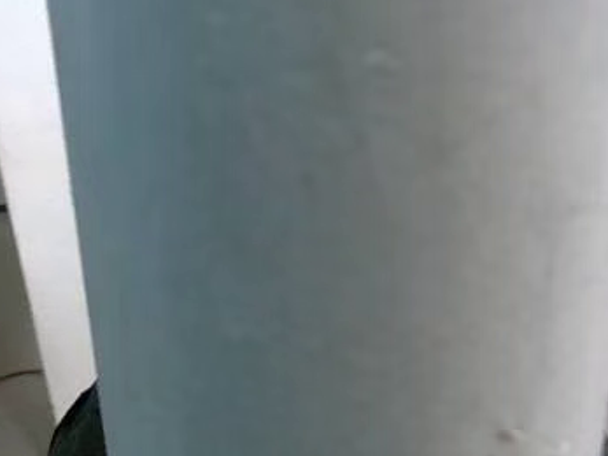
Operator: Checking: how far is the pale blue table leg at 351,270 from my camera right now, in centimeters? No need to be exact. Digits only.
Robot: 5
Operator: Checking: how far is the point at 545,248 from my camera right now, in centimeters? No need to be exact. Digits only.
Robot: 6
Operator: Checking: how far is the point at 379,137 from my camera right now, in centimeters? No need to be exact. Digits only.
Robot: 5
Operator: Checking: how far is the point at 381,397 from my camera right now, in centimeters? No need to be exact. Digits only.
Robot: 5
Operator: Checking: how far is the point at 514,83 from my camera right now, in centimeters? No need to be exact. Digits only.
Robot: 6
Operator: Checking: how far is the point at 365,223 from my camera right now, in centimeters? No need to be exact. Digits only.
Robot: 5
